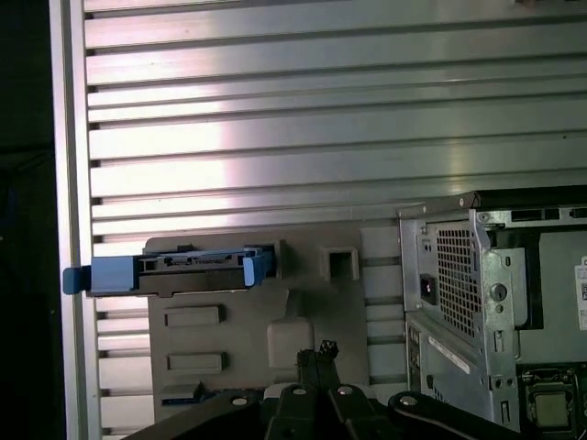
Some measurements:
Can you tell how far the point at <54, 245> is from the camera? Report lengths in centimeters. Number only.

118.8

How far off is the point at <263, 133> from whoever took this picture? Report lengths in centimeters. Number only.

37.3

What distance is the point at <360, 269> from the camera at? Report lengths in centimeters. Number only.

36.6

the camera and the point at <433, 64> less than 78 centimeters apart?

Yes

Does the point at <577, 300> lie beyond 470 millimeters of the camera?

No

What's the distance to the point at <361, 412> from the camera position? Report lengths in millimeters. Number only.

101

